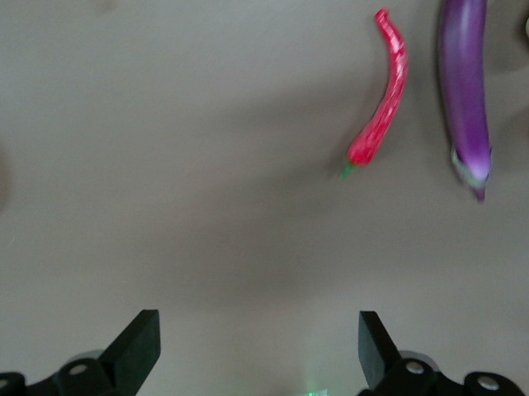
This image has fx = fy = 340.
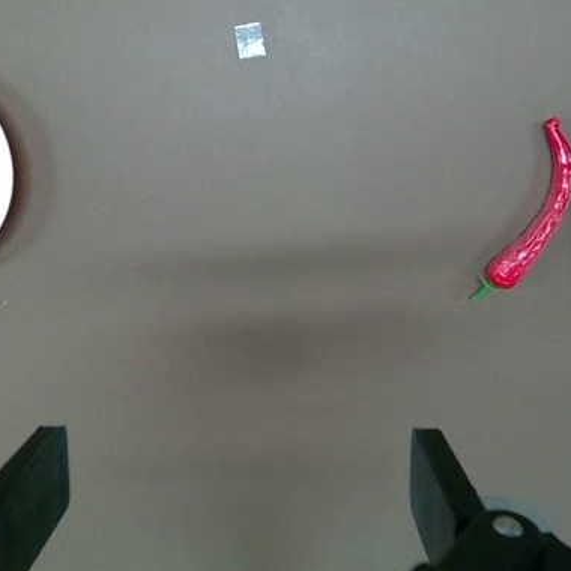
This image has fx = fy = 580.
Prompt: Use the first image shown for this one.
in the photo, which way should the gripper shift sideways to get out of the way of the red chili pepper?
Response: left

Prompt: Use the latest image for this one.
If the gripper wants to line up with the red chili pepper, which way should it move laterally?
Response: right

